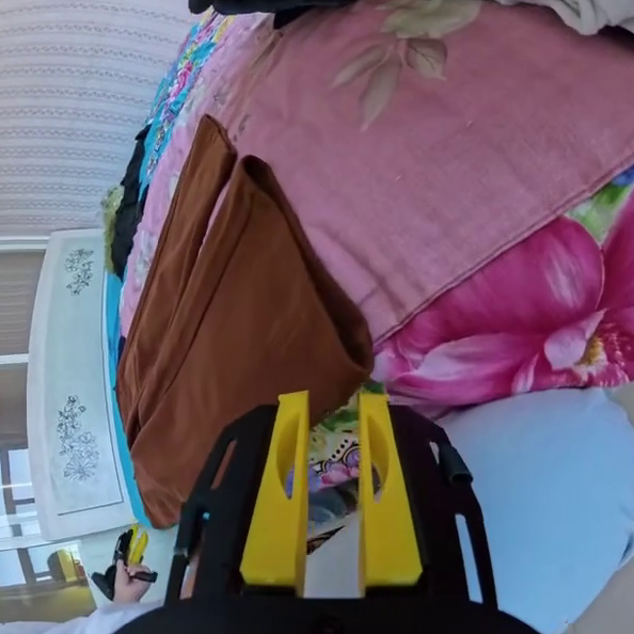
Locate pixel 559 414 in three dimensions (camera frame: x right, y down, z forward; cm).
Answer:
(11.7, 3.9, 10.9)

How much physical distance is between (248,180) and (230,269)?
0.258 feet

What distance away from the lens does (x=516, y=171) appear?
113mm

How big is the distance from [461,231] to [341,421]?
15.7cm

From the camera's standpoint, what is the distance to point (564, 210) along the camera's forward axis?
0.337 ft

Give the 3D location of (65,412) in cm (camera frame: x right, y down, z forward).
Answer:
(-120.7, 36.4, 109.3)

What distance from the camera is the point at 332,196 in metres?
0.182

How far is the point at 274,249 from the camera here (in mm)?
222

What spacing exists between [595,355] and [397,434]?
0.129 metres

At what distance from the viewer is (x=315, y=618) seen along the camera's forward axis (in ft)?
0.111

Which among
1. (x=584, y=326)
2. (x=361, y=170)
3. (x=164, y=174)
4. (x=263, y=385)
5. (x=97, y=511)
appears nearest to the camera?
(x=584, y=326)

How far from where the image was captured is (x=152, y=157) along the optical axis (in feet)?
2.869

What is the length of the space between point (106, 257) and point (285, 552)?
63.68 inches

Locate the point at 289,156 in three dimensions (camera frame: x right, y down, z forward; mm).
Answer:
(-21, -124, 221)

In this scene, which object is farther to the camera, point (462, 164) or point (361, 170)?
point (361, 170)

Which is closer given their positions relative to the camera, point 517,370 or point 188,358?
point 517,370

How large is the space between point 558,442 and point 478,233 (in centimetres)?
10.3

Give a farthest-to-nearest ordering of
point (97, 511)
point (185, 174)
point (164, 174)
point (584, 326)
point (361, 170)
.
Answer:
point (97, 511), point (164, 174), point (185, 174), point (361, 170), point (584, 326)

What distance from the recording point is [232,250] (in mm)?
262

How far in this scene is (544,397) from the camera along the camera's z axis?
0.121 metres

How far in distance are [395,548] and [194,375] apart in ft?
1.086

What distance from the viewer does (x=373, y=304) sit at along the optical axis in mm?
168

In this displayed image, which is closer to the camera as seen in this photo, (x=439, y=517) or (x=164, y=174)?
(x=439, y=517)
